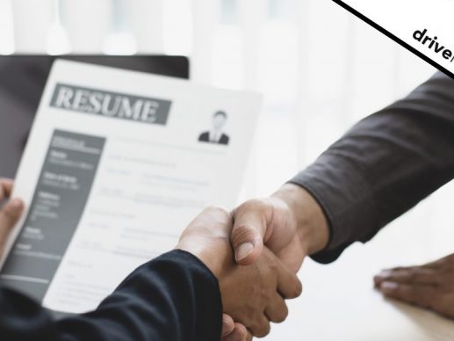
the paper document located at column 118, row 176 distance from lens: 1.23 metres
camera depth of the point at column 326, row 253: 1.40 metres
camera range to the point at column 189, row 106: 1.25 metres
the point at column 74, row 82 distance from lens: 1.26 metres
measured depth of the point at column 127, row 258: 1.19 metres
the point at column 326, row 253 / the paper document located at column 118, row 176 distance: 0.29 metres
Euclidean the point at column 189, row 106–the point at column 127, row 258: 0.17 metres
